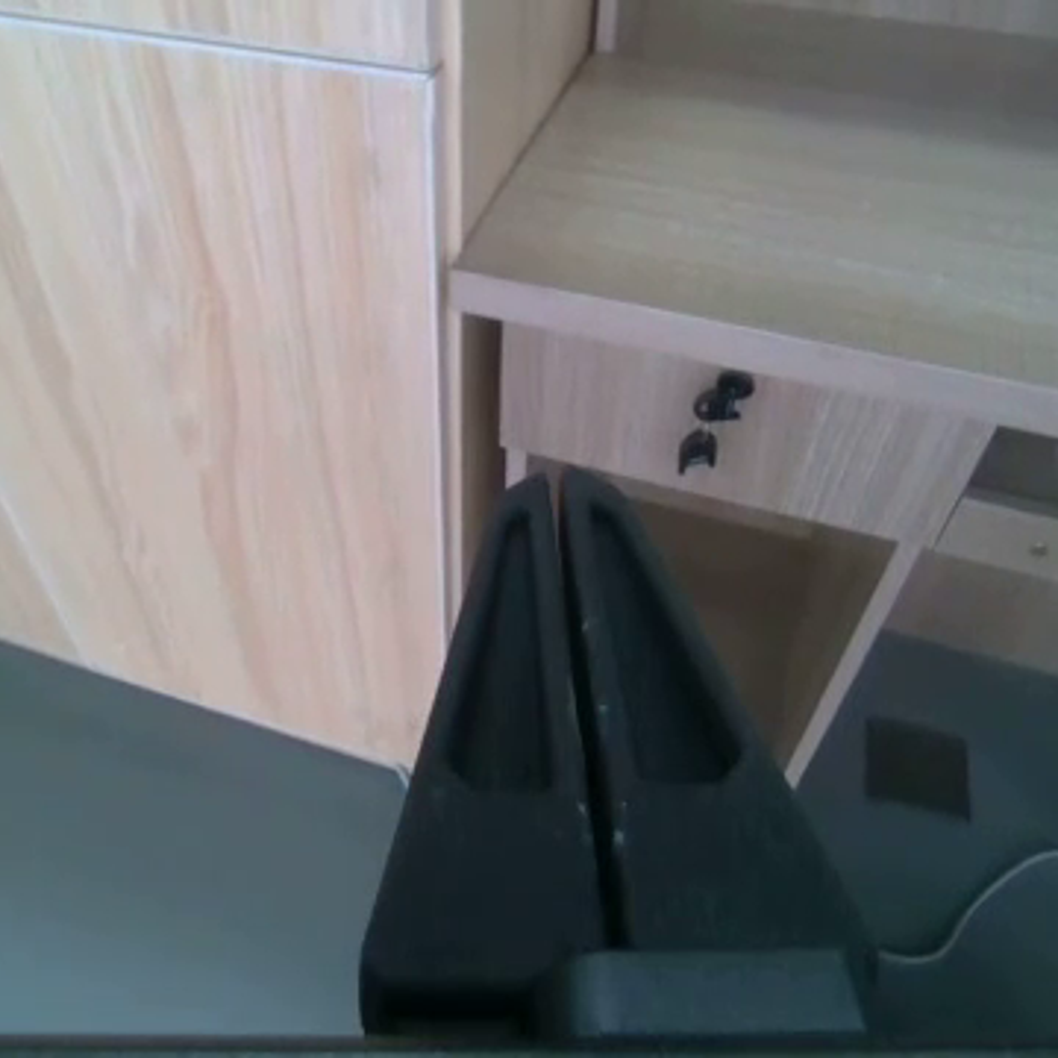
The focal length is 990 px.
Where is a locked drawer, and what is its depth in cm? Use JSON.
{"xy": [847, 459], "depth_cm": 53.6}
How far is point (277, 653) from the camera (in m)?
0.834
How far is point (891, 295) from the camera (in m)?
0.504
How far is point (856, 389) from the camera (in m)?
0.487
